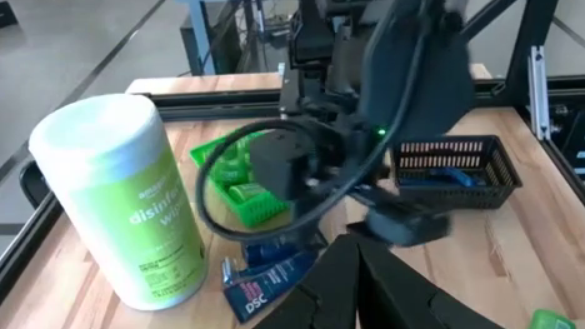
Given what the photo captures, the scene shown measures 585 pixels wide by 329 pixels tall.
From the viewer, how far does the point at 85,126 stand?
1.168 ft

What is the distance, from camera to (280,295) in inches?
17.54

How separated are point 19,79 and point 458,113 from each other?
3.81 m

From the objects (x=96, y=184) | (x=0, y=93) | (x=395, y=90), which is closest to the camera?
(x=395, y=90)

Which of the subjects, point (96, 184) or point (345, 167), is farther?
point (96, 184)

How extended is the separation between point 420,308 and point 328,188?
0.21 meters

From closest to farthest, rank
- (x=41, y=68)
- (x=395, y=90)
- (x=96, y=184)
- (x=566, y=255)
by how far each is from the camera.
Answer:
(x=395, y=90), (x=96, y=184), (x=566, y=255), (x=41, y=68)

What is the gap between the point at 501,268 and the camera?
0.45m

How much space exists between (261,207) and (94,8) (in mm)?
4970

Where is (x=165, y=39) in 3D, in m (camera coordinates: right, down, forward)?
(-1.102, -1.088, 3.685)

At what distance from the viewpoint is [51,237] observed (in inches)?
22.17

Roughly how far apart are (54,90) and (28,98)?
6.85 inches

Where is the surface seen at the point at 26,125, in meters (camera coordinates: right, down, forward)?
(-1.690, -0.243, 2.693)

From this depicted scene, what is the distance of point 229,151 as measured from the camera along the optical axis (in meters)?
0.52

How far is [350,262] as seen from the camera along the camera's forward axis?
0.09m

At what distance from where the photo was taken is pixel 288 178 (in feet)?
0.88

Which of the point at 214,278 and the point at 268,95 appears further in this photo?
the point at 268,95

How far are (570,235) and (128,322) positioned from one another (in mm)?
535

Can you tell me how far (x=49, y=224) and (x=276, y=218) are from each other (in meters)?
0.32

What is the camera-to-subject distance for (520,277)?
43.7 centimetres

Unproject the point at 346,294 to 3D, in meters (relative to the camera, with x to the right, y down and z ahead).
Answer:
(0.010, 0.023, 0.071)

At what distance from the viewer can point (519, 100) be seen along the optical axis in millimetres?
714

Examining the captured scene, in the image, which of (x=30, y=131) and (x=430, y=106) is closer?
(x=430, y=106)
